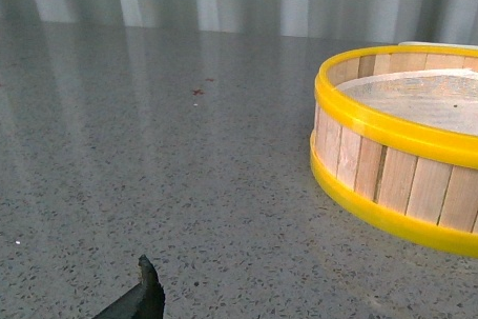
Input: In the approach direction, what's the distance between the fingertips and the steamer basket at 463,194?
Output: 10.7 centimeters.
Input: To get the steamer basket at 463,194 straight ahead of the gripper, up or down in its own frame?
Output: Down.
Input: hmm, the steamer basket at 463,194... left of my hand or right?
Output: Right.
